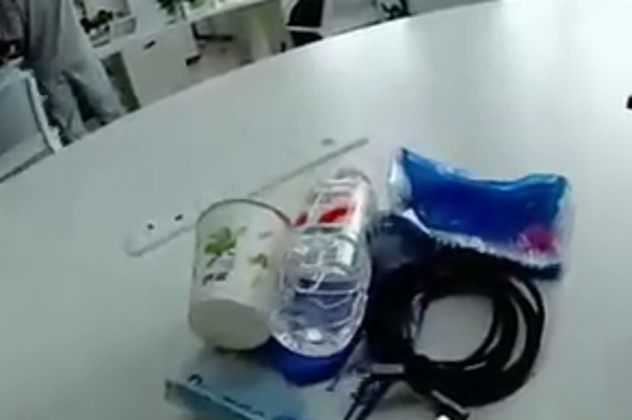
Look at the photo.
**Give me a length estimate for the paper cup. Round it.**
approx. 0.10 m

